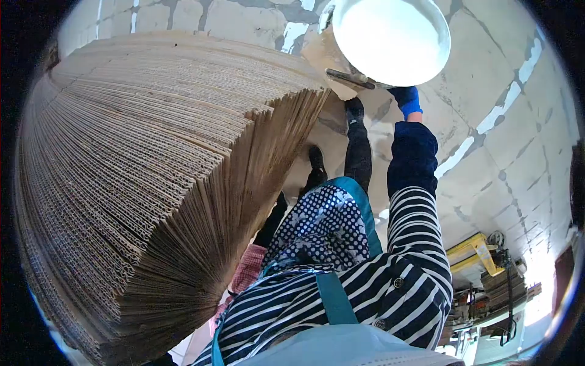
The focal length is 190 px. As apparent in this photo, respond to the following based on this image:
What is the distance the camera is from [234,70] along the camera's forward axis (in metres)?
0.300

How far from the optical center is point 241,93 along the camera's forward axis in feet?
0.788

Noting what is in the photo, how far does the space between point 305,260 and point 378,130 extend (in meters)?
0.751

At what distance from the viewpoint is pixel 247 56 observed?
0.465 m

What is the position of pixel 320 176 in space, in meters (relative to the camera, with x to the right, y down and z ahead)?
(0.128, -0.065, 1.097)

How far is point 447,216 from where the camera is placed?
114.3 cm

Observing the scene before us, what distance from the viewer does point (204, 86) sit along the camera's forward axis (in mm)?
226

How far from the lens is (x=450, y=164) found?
0.837 meters

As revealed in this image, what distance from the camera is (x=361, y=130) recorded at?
766 mm

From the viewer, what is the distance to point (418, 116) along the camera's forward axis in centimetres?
40.1

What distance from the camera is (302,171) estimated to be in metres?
1.082

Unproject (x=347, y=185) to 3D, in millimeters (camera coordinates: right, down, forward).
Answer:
(161, -4, 598)

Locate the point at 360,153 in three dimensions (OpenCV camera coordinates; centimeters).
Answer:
(24.5, -13.3, 69.8)
